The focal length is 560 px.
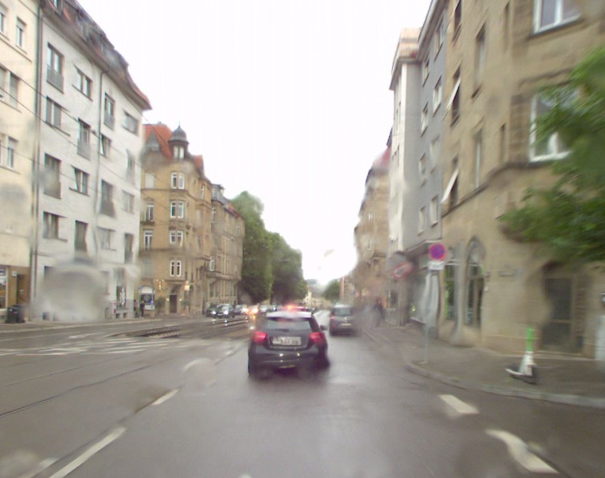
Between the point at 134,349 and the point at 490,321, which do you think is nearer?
the point at 490,321

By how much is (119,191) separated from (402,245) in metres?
25.9

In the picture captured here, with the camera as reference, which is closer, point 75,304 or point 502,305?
point 502,305

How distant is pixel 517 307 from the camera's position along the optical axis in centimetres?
1618

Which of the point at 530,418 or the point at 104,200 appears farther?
the point at 104,200

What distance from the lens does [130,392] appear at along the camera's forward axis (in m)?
9.44

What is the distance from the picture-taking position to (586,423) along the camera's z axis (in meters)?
7.11

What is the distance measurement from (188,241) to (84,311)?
30.2 metres

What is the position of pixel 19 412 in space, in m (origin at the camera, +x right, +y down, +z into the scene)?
(-4.03, 2.45, 7.70)

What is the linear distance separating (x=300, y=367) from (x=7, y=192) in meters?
26.4

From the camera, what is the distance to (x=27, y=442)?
6.05 m

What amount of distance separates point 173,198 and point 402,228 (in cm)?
4036

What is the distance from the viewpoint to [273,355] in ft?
37.8

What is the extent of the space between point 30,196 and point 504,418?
108 feet

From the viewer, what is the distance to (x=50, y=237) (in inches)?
1420

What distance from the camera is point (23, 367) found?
12.7 m

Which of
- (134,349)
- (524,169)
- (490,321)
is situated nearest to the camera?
(524,169)

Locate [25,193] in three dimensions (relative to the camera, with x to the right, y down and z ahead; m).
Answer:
(-16.35, -2.51, 33.35)

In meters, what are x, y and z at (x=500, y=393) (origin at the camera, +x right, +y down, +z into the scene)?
(3.42, 2.68, 9.54)

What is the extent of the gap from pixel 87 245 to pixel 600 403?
38.9m

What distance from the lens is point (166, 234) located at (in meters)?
67.1

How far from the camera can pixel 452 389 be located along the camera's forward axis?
33.1 feet

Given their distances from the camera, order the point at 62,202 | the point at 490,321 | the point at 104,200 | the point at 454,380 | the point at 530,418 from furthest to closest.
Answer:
the point at 104,200
the point at 62,202
the point at 490,321
the point at 454,380
the point at 530,418
